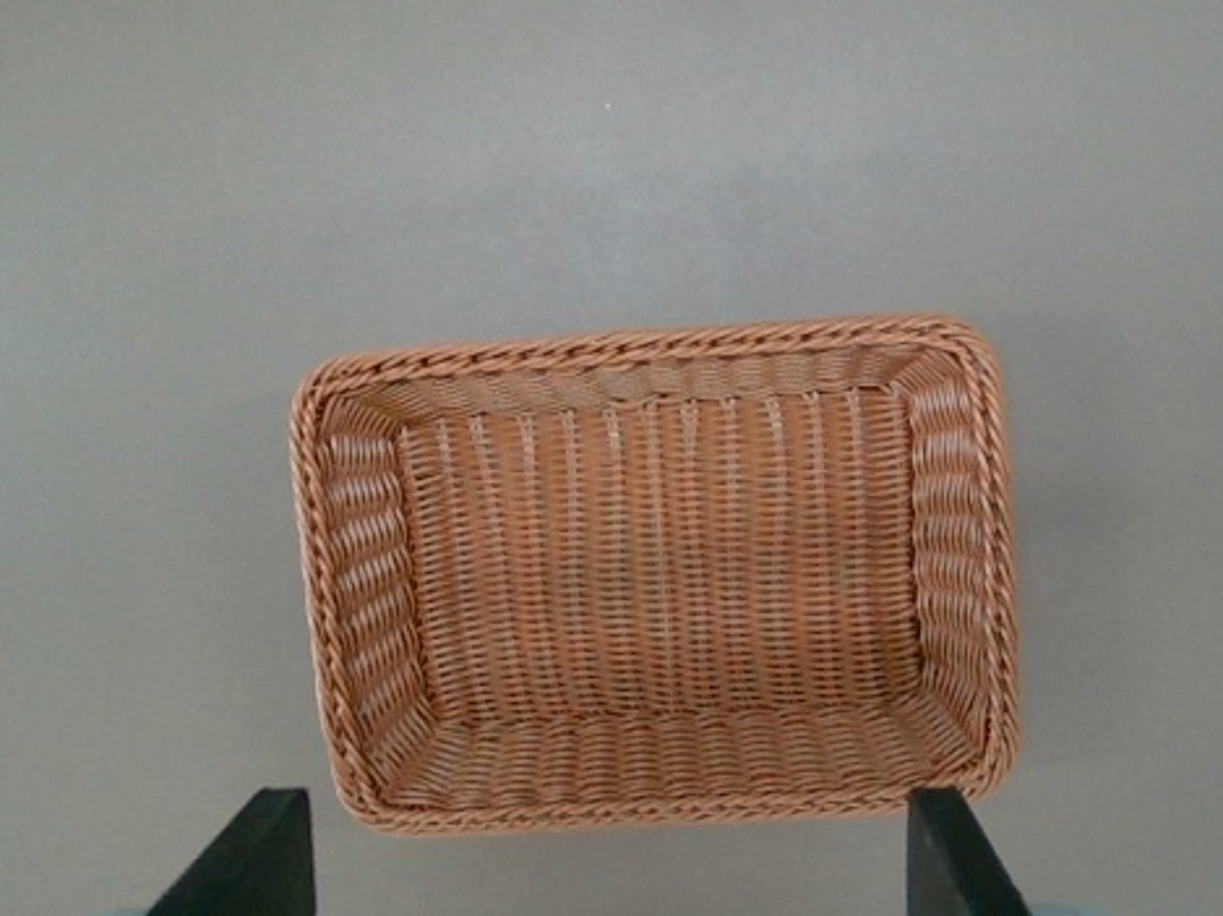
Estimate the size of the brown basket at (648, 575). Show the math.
Real size ≈ 33.8 cm
Edge pixels: (309, 598), (1009, 556)
Apparent size = √((1009 − 309)² + (598 − 556)²) = 701 px
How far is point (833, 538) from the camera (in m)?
0.542
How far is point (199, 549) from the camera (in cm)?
55.8
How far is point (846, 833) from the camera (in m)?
0.555
